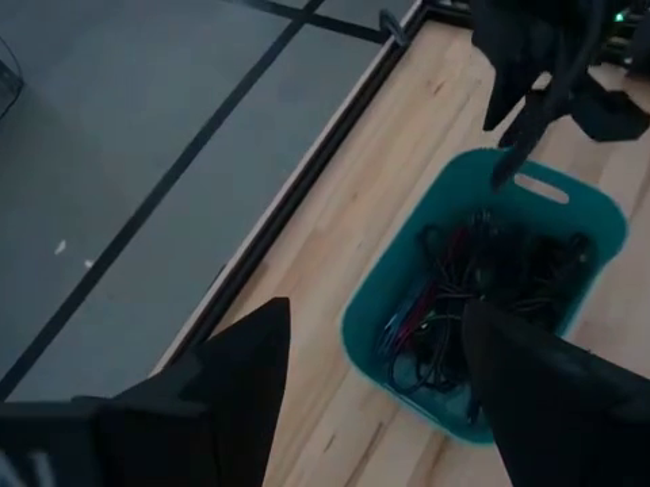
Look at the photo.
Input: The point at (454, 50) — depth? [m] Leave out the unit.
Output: 0.69
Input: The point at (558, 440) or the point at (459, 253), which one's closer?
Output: point at (558, 440)
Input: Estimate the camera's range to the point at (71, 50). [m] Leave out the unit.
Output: 2.34
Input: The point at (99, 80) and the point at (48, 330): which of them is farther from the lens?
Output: point at (99, 80)
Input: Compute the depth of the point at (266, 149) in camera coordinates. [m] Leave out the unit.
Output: 1.76
